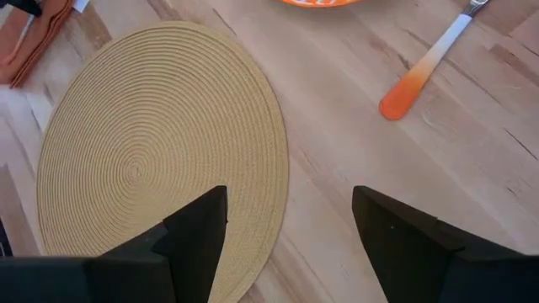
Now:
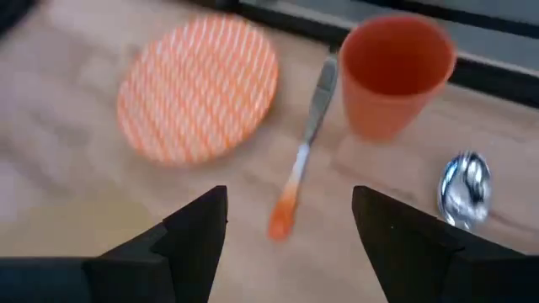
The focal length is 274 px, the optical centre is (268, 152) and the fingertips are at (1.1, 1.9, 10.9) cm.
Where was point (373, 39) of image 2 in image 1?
out of view
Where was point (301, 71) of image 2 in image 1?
out of view
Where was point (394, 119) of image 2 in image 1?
out of view
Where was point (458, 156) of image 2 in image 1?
out of view
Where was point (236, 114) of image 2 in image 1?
out of view
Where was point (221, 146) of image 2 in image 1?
out of view
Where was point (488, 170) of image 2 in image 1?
out of view
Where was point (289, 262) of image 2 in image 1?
[392, 145]
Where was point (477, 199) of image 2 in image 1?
out of view
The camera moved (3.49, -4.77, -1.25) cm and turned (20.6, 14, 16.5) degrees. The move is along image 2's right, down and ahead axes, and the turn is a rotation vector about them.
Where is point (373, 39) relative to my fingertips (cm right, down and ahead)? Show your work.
Match in image 1: out of view, so can't triangulate
Depth by eye ≈ 22.0 cm
Right of the camera = (x - centre x) * depth / focal length = (373 - 268) * 22.0 / 274 = 8.4 cm
Down from the camera = (y - centre y) * depth / focal length = (39 - 152) * 22.0 / 274 = -9.1 cm
From the fingertips = (right, down, depth) - fingertips = (8.4, -9.1, 22.0) - (1.1, 1.9, 10.9) = (7.3, -11.0, 11.1) cm
If I closed now, would that point be between the fingertips? no
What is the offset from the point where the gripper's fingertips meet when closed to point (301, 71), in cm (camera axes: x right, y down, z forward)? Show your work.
Match in image 1: out of view, so can't triangulate
Depth by eye ≈ 33.5 cm
Right of the camera ≈ 4.2 cm
Down from the camera ≈ -9.9 cm
From the fingertips = (right, down, depth) - fingertips = (4.2, -9.9, 33.5) - (1.1, 1.9, 10.9) = (3.1, -11.8, 22.6) cm
If I closed now, would that point be between the fingertips? no
